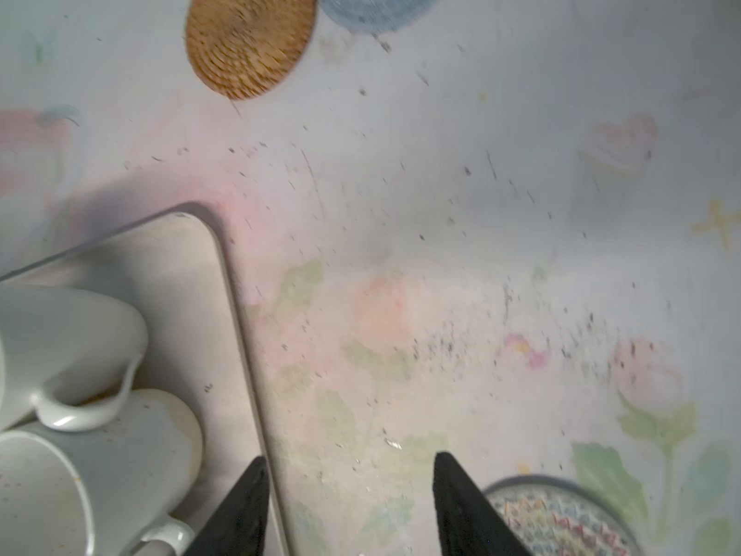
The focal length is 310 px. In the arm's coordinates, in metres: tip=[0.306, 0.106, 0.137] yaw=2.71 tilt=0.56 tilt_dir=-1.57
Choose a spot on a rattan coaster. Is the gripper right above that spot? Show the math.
Rattan coaster: at (245, 37)
Where the gripper would land: (390, 374)
Gap right in the image: about -0.107 m
Gap up in the image: about 0.238 m
Image right, in the arm's axes = (cos(yaw), sin(yaw)) = (cos(2.71), sin(2.71)) = (-0.908, 0.418)
Image up, in the arm's axes = (-sin(yaw), cos(yaw)) = (-0.418, -0.908)
Move = gap right * image right + gap up * image up = -0.107 * (-0.908, 0.418) + 0.238 * (-0.418, -0.908) = (-0.002, -0.261) m
Target = tip + move = (0.306, 0.106) + (-0.002, -0.261) = (0.304, -0.155) m
Distance to move = sqrt((-0.002)^2 + (-0.261)^2) = 0.261 m
Lined up (within 0.02 m)? 0.261 >= 0.02, so no
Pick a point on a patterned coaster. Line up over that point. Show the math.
Patterned coaster: at (560, 522)
Where the gripper would land: (390, 374)
Gap right in the image: about 0.103 m
Gap up in the image: about -0.079 m
Image right, in the arm's axes = (cos(yaw), sin(yaw)) = (cos(2.71), sin(2.71)) = (-0.908, 0.418)
Image up, in the arm's axes = (-sin(yaw), cos(yaw)) = (-0.418, -0.908)
Move = gap right * image right + gap up * image up = 0.103 * (-0.908, 0.418) + (-0.079) * (-0.418, -0.908) = (-0.061, 0.115) m
Target = tip + move = (0.306, 0.106) + (-0.061, 0.115) = (0.245, 0.221) m
Distance to move = sqrt((-0.061)^2 + 0.115^2) = 0.130 m
Lined up to begin with (within 0.02 m)? 0.130 >= 0.02, so no
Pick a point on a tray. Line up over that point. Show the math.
Tray: at (156, 265)
Where the gripper would land: (390, 374)
Gap right in the image: about -0.190 m
Gap up in the image: about 0.076 m
Image right, in the arm's axes = (cos(yaw), sin(yaw)) = (cos(2.71), sin(2.71)) = (-0.908, 0.418)
Image up, in the arm's axes = (-sin(yaw), cos(yaw)) = (-0.418, -0.908)
Move = gap right * image right + gap up * image up = -0.190 * (-0.908, 0.418) + 0.076 * (-0.418, -0.908) = (0.141, -0.148) m
Target = tip + move = (0.306, 0.106) + (0.141, -0.148) = (0.447, -0.042) m
Distance to move = sqrt(0.141^2 + (-0.148)^2) = 0.204 m
Lined up to begin with (within 0.02 m)? 0.204 >= 0.02, so no
